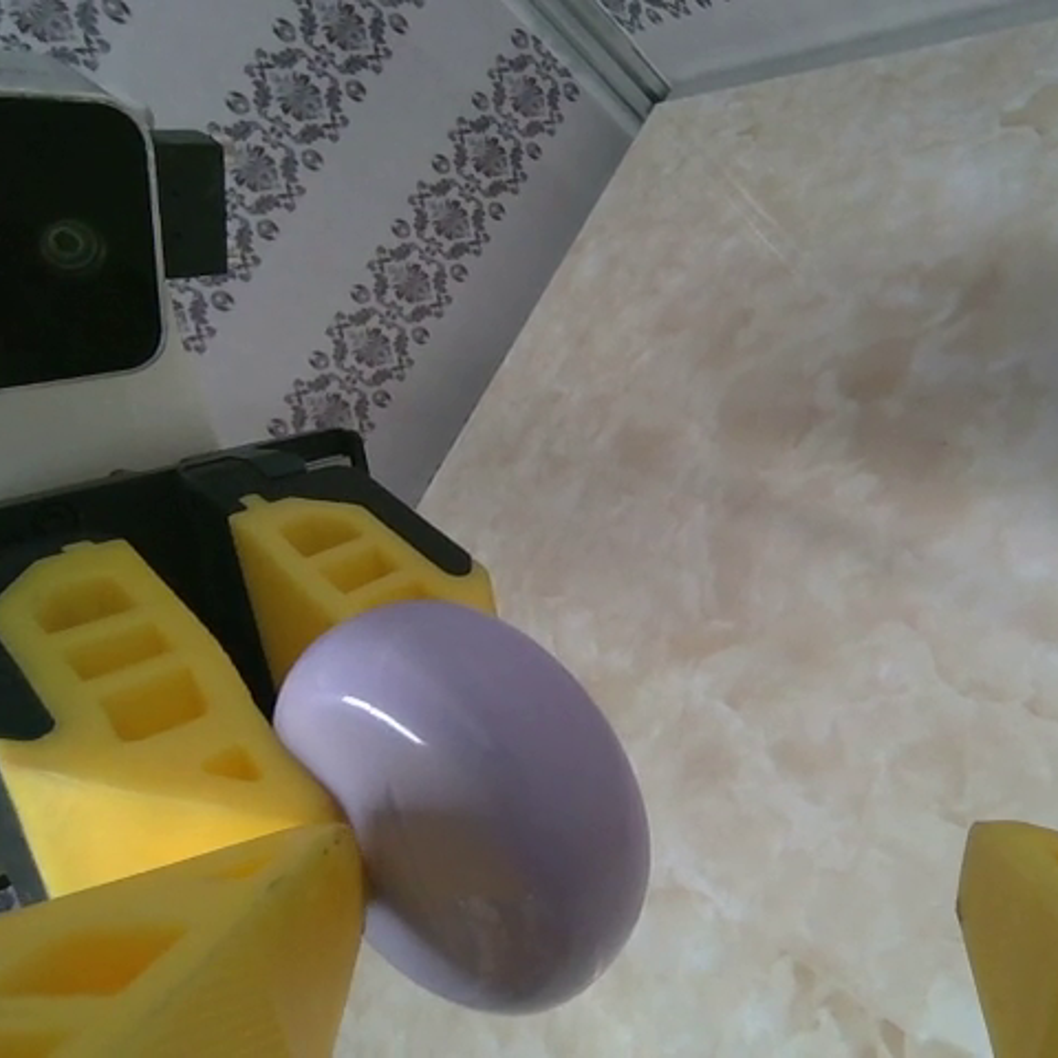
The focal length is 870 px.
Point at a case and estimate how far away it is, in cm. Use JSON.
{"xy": [472, 805], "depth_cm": 8.7}
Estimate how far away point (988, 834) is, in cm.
8.8
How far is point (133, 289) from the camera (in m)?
0.13
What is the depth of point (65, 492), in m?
0.14
